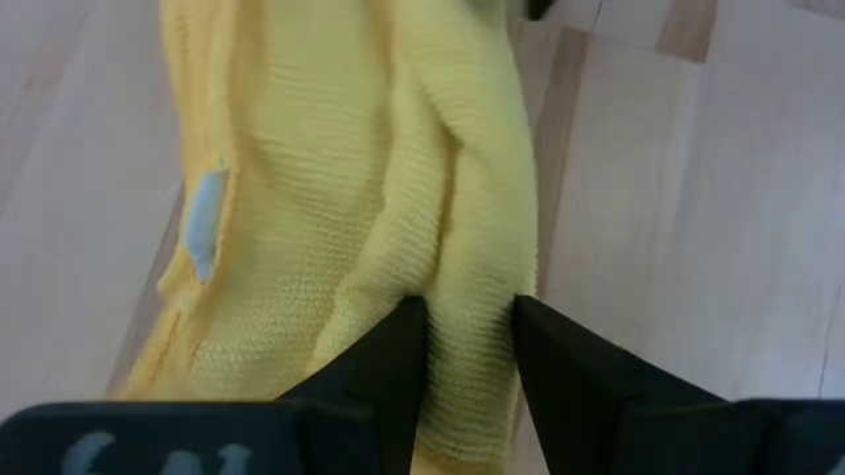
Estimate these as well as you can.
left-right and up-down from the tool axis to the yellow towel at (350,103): left: 3.0 cm, then up: 5.1 cm
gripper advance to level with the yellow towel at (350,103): 1.9 cm
